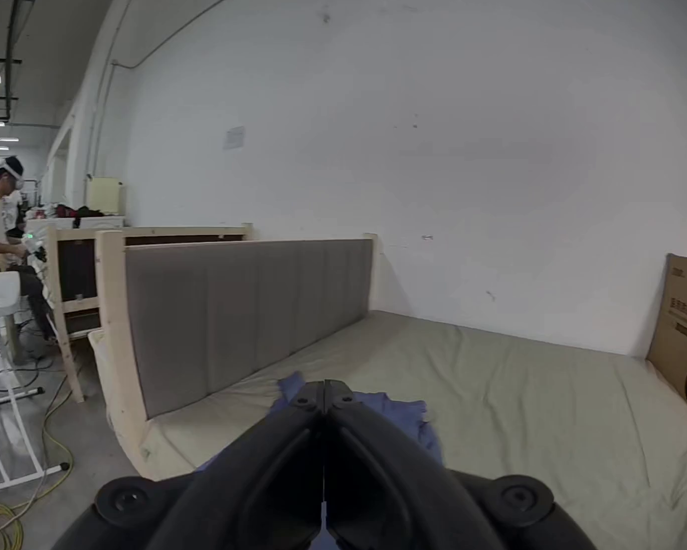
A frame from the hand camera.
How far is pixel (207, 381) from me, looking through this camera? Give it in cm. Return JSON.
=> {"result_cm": 58}
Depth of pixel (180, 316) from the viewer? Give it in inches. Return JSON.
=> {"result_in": 20}
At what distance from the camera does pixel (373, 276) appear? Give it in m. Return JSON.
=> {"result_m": 1.43}
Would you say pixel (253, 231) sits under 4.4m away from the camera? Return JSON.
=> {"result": true}
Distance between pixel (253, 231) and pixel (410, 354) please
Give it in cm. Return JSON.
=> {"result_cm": 132}
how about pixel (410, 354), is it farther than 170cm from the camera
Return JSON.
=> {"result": false}
